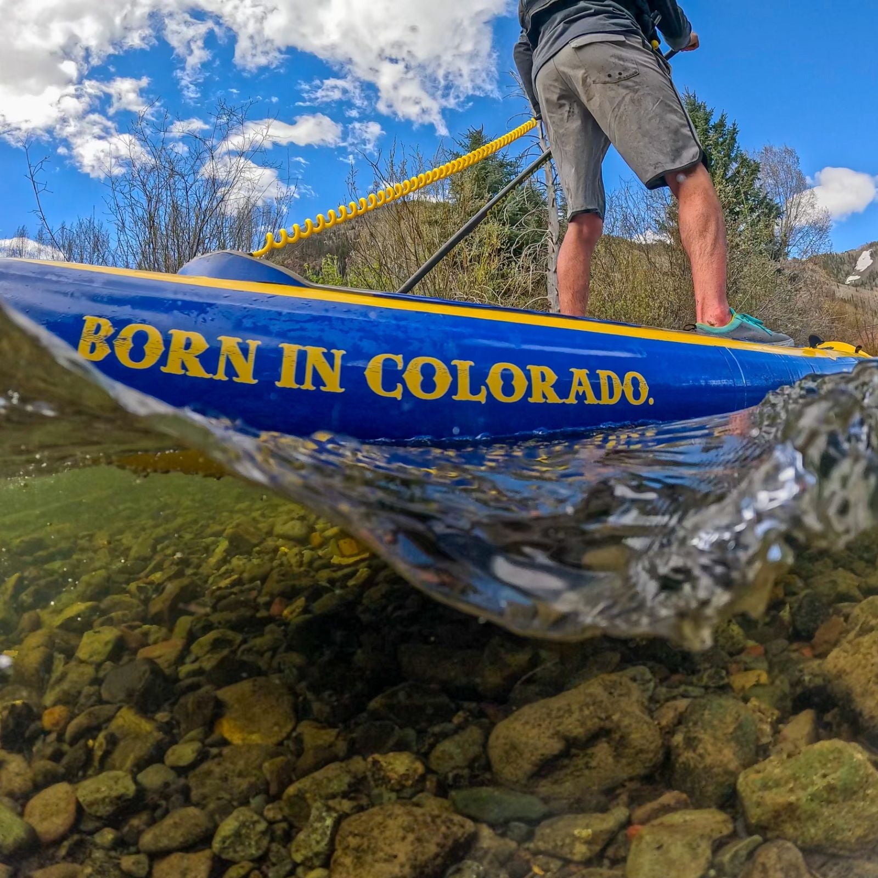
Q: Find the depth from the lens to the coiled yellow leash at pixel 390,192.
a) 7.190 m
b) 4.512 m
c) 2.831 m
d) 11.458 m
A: c
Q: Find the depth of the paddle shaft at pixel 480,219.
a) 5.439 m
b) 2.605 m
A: b
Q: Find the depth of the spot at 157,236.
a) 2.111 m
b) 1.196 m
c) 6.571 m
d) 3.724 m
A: d
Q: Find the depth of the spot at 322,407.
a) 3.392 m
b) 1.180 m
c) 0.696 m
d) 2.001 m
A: b
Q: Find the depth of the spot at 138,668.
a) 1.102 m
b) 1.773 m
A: a
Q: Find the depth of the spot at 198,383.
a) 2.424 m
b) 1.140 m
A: b
